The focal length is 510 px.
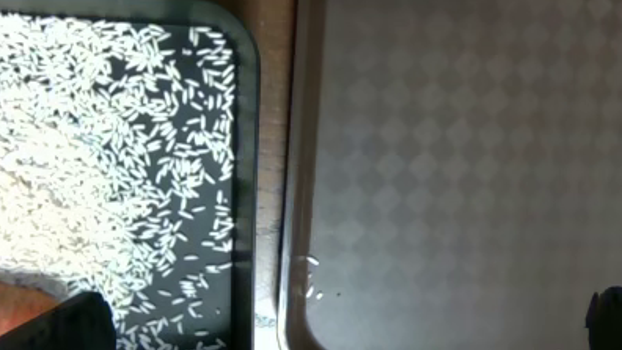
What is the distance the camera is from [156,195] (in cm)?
24.2

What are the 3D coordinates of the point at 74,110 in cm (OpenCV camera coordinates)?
(-10.2, -2.8, 22.8)

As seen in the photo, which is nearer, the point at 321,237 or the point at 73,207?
the point at 73,207

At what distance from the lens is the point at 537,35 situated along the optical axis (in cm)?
25.0

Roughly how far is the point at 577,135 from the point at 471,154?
6.2cm

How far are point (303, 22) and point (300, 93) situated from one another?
3.3cm

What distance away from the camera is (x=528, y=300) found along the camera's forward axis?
287 millimetres

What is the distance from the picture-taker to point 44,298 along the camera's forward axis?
0.792 ft

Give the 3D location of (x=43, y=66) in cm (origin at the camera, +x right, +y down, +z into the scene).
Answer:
(-11.3, -4.6, 22.1)

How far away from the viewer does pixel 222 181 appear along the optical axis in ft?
0.806

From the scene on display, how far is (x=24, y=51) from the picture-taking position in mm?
219

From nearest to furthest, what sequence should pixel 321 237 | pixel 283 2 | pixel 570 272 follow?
pixel 283 2, pixel 321 237, pixel 570 272

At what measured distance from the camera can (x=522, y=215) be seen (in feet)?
0.897

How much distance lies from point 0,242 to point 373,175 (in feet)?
0.562

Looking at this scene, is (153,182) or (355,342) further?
(355,342)

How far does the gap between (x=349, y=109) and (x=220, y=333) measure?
0.129 meters

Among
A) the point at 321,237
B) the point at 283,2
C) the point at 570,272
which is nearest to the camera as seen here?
the point at 283,2

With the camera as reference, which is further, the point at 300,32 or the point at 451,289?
the point at 451,289

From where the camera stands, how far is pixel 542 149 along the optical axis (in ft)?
0.871

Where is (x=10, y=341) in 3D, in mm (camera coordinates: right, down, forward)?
(-42, 23, 77)

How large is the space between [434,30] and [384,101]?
0.043 m

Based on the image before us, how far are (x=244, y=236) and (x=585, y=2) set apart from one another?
0.693 feet

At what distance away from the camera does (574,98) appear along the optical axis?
26.1 centimetres
